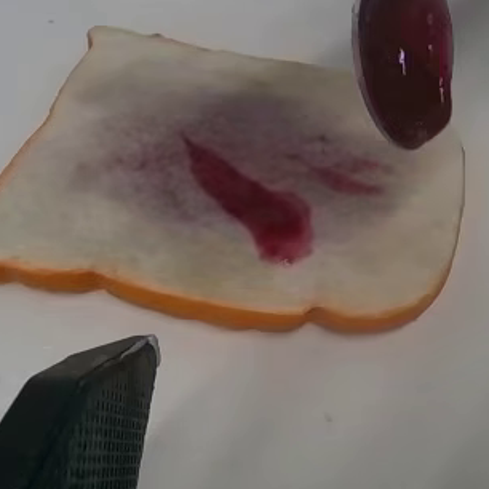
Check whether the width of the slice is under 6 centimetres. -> no
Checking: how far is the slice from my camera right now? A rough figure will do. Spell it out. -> eighteen centimetres
